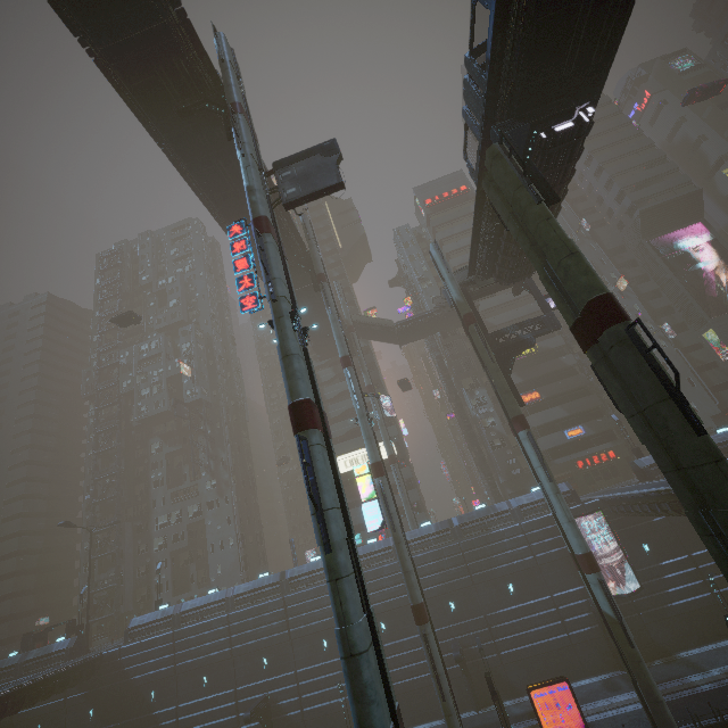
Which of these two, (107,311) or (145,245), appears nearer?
(107,311)

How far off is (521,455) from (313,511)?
44.0m

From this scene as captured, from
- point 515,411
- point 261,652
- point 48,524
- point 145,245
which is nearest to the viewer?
point 515,411

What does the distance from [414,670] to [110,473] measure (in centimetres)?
5406

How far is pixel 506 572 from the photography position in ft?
108

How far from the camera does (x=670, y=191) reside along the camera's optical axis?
5362 centimetres

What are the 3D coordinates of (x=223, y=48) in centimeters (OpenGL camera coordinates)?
(-865, 1944, -2242)

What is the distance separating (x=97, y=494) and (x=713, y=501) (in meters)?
72.8

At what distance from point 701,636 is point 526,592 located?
1300cm

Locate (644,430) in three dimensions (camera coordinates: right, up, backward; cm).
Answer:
(870, -206, -1129)

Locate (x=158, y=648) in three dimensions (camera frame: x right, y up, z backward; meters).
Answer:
(-20.45, -28.38, -36.25)

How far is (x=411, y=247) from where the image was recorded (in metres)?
62.6

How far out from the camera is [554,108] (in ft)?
52.3

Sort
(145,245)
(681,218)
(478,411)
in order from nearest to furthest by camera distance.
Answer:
(478,411) → (681,218) → (145,245)

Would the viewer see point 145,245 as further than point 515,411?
Yes

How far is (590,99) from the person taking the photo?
54.9 feet

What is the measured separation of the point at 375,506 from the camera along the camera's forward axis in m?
25.9

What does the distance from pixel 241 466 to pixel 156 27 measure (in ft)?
189

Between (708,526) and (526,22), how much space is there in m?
17.5

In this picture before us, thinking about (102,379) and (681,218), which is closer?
(681,218)

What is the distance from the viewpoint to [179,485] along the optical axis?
59.4 meters

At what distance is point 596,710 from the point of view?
82.3 ft

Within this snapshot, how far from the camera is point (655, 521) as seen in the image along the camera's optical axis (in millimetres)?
32219
